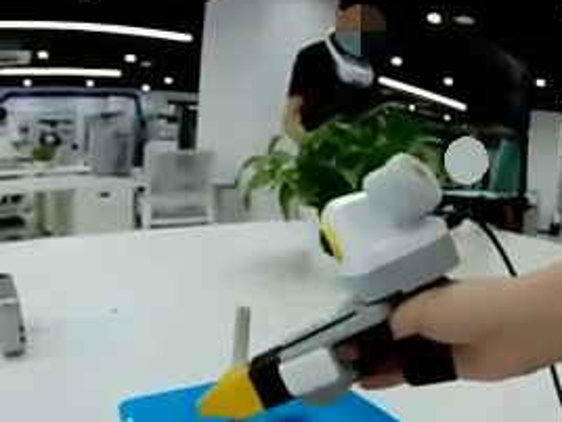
Q1. What depth does the camera see pixel (x=433, y=192) at?
A1. Approximately 0.8 feet.

Q2. Give me the range from the camera to pixel (x=145, y=64).
A2. Estimated at 16.8 feet.

Q3. Who's closer to the camera, pixel (x=196, y=198) or pixel (x=284, y=381)?
A3. Going with pixel (x=284, y=381).

Q4. Estimate how far from the lens pixel (x=424, y=95) is.
A4. Around 16.0 feet.

Q5. What's the depth to pixel (x=542, y=244)?
A5. The depth is 4.7 feet.

